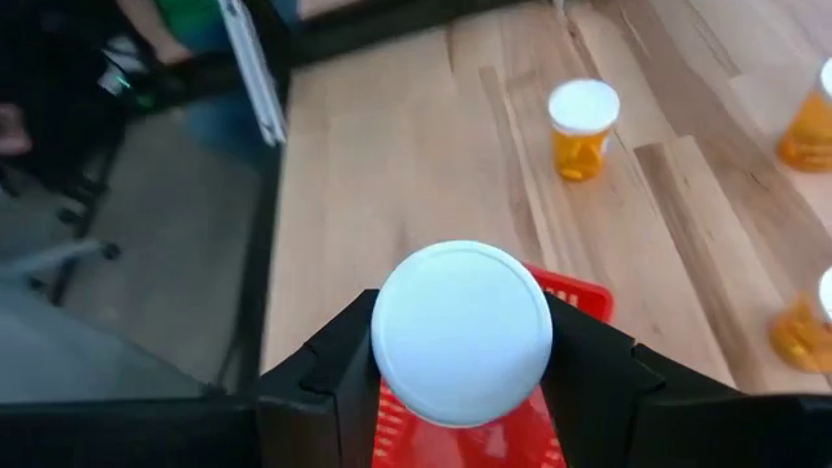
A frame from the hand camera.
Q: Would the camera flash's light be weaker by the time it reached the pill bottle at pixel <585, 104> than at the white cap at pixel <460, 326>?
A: yes
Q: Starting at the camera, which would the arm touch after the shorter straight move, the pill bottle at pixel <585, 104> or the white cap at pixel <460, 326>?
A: the white cap
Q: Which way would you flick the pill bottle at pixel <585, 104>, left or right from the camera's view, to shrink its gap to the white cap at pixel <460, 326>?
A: left
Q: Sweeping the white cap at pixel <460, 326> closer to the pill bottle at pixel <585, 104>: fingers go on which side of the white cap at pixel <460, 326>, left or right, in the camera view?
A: left
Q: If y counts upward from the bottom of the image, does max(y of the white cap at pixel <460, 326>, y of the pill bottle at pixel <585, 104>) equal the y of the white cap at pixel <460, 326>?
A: no
